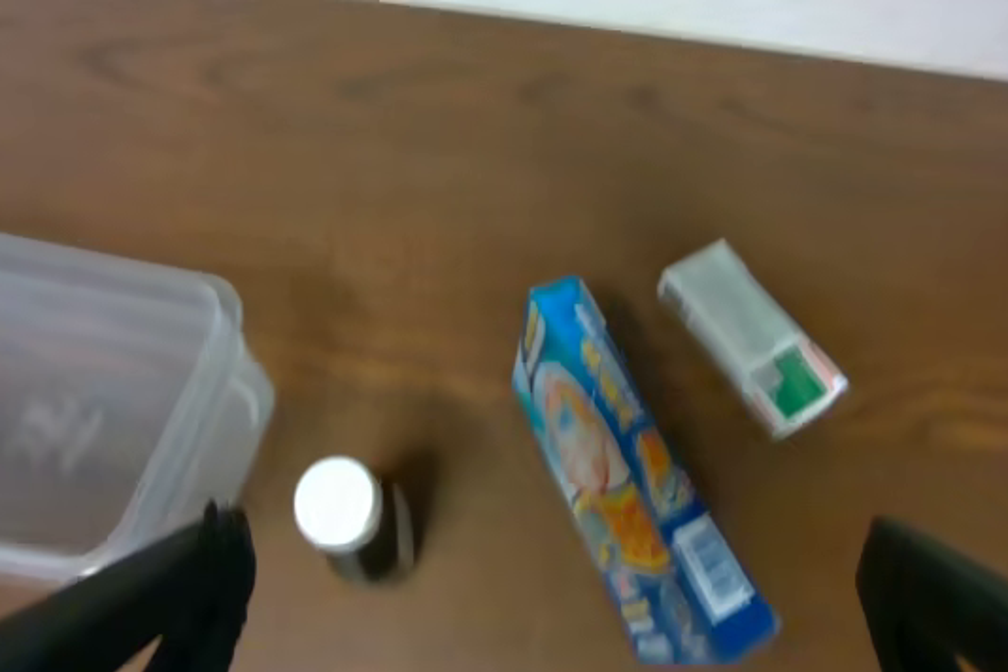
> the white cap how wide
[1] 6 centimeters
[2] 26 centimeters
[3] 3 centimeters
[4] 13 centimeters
3
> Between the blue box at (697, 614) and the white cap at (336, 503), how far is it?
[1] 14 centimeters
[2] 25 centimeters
1
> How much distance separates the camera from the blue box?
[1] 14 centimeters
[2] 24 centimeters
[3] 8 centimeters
2
